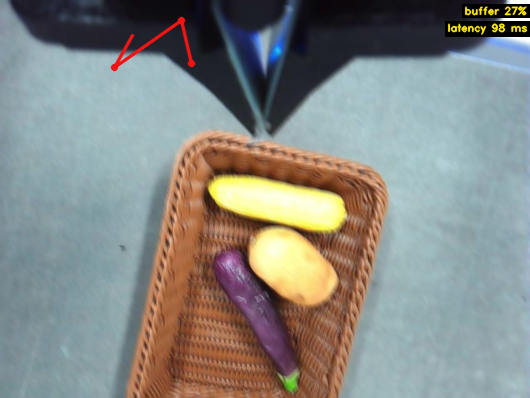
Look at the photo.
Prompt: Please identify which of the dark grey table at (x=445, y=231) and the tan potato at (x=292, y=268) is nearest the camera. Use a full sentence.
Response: Measured from the camera, the closer of the dark grey table at (x=445, y=231) and the tan potato at (x=292, y=268) is the tan potato.

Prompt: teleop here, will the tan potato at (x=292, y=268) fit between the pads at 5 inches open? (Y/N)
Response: Y

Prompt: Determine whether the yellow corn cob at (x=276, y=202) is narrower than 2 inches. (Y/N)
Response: Y

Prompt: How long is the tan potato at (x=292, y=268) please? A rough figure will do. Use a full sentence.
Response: The estimate for the length of the tan potato at (x=292, y=268) is 4 inches.

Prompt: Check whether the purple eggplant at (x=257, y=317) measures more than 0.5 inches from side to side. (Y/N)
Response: Y

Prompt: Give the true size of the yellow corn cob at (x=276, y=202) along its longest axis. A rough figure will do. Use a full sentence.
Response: The span of the yellow corn cob at (x=276, y=202) along its longest direction is 5 inches.

